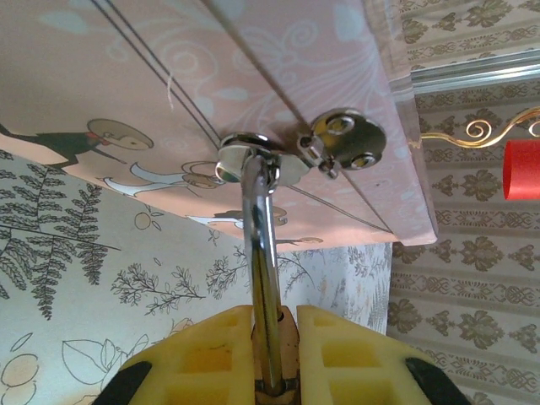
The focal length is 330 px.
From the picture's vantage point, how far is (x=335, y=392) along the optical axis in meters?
0.056

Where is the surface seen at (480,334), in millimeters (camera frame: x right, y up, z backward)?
(384, -243, -601)

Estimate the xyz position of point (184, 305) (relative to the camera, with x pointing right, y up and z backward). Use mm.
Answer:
(-46, -54, -172)

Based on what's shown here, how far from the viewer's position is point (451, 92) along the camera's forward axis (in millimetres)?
755

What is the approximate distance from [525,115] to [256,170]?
0.580m

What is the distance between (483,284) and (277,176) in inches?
27.46

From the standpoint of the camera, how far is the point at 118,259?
13.9 centimetres

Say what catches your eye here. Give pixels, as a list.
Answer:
- pink tin [170, 76]

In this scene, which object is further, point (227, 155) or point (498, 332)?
point (498, 332)

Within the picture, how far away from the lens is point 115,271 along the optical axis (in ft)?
0.450

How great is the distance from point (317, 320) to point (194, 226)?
111 millimetres

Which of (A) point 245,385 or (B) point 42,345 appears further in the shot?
(B) point 42,345

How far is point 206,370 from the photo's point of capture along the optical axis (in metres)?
0.069

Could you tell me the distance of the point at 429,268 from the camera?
67.2 centimetres

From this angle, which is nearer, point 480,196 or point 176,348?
point 176,348

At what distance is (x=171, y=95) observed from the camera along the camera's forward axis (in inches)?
2.39

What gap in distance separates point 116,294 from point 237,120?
0.108 m

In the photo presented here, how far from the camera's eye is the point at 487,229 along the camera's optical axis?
2.112ft
